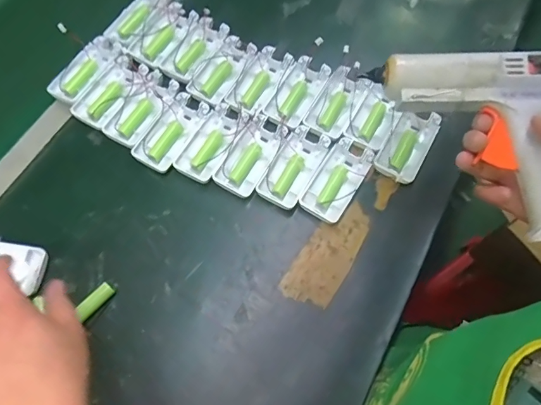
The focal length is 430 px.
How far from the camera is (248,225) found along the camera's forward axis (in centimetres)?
45.4

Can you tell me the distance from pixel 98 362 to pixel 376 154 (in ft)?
1.12

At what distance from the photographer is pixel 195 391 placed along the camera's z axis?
38.8 centimetres

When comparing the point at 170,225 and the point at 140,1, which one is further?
the point at 140,1

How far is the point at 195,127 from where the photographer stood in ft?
1.60

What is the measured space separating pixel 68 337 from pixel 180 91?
29.6 centimetres

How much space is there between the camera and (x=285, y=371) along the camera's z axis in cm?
39.4

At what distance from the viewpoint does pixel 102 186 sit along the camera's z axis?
463mm

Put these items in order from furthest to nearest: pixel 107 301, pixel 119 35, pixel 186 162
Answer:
1. pixel 119 35
2. pixel 186 162
3. pixel 107 301

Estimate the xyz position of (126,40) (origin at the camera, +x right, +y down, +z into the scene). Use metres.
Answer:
(-0.177, -0.198, 0.531)

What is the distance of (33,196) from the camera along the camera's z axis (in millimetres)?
446

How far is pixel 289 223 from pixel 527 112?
0.781ft

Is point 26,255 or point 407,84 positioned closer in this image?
point 407,84

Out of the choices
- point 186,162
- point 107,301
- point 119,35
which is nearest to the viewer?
point 107,301

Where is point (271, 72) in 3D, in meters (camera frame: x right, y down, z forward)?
(0.002, -0.161, 0.535)

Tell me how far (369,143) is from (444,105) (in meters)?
0.11

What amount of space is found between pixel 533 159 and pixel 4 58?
61.8 centimetres

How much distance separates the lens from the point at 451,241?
1.14 m

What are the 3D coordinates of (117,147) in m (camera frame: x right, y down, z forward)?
(-0.170, -0.061, 0.481)

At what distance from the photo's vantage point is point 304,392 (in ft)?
1.27

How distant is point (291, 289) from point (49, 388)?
0.22 meters

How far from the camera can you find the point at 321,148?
476 mm

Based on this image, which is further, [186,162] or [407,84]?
[186,162]
